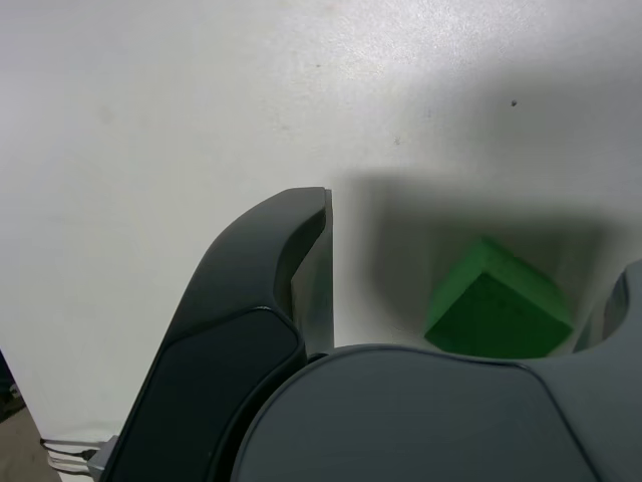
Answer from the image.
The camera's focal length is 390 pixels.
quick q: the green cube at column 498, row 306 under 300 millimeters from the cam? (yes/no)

yes

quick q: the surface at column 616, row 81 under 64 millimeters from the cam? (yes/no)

no

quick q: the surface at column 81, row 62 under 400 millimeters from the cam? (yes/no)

yes

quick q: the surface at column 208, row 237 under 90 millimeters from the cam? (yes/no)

no

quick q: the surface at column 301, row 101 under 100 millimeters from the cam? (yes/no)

no

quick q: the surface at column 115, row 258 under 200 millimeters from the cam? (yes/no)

no

